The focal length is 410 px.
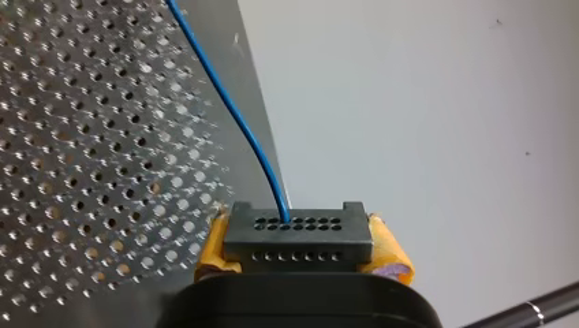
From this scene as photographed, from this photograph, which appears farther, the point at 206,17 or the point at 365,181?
the point at 365,181

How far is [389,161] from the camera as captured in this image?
0.424m

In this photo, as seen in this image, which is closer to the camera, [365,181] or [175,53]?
[175,53]

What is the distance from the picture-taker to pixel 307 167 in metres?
0.401

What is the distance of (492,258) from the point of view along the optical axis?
1.509 ft

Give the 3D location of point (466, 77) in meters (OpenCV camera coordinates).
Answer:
(0.189, -0.106, 0.447)

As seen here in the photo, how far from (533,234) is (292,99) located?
0.318 m

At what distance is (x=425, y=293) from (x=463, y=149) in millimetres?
159

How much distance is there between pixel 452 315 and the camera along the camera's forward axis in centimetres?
44.8

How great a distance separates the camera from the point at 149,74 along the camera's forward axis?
0.351 meters

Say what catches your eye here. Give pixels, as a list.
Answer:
- black rectangular connector (298, 239)

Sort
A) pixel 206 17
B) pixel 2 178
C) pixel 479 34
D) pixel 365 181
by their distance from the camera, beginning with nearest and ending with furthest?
pixel 2 178 < pixel 206 17 < pixel 365 181 < pixel 479 34

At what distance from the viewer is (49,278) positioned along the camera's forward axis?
33.1 cm

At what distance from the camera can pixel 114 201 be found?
0.343 meters

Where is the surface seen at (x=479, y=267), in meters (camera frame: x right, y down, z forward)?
(0.208, 0.101, 0.456)

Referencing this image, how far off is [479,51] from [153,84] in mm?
343

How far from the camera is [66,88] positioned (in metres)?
0.336

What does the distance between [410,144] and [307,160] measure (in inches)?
4.46
